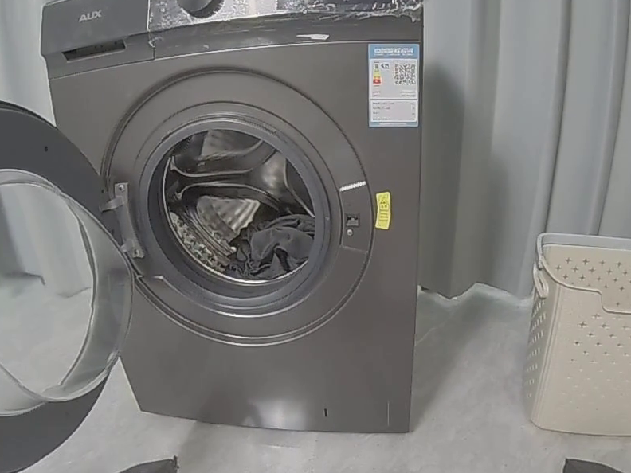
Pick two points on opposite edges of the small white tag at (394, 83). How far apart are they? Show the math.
Real size ~ 11.1 cm
Edge pixels: (394, 44), (394, 126)
Apparent size = 126 - 44 = 82 px
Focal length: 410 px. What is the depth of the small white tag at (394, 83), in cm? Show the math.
Distance from the camera = focal length * real size / apparent size = 410 * 11.1 / 82 = 55.5 cm
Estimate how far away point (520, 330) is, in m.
1.16
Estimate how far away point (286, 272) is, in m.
0.77
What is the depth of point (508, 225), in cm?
125.2
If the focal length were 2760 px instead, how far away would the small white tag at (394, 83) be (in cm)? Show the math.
Distance from the camera = focal length * real size / apparent size = 2760 * 11.1 / 82 = 373.6 cm
